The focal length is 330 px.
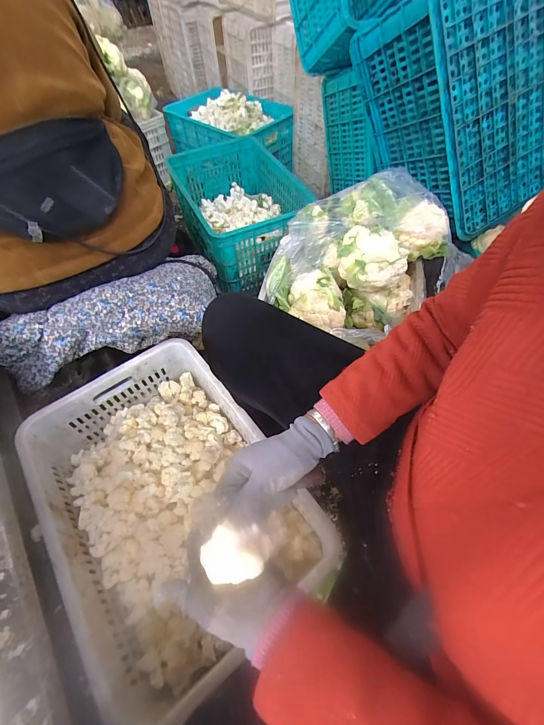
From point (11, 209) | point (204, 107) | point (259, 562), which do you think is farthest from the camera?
point (204, 107)

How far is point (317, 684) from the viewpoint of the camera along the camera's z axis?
25.4 centimetres

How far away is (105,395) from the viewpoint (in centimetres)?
70.0

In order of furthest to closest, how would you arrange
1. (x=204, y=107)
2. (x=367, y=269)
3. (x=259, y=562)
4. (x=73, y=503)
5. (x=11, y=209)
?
(x=204, y=107), (x=367, y=269), (x=73, y=503), (x=11, y=209), (x=259, y=562)

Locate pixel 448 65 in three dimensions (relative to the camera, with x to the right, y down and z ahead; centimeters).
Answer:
(33.2, -56.0, 60.6)

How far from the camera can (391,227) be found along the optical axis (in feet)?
2.47

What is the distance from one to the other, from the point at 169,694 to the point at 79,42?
1064 mm

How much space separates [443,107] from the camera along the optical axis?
643 mm

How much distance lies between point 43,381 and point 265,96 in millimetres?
1788

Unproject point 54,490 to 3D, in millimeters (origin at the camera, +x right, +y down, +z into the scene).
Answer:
(-388, 230, 589)

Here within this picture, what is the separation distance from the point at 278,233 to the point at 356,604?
1.02 metres

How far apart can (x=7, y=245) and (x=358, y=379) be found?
2.006ft

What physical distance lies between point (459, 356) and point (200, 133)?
1.74 m

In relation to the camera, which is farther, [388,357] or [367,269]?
[367,269]

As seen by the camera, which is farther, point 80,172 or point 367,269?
point 367,269

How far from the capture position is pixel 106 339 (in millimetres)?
605

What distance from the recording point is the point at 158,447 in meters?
0.65

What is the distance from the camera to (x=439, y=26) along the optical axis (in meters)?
0.56

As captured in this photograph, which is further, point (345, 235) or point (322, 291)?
point (345, 235)

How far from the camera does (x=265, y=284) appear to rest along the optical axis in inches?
30.75

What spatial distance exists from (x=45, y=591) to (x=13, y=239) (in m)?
0.55

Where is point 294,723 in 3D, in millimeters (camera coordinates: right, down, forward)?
(18, 273, 248)

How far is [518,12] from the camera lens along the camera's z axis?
0.61 meters
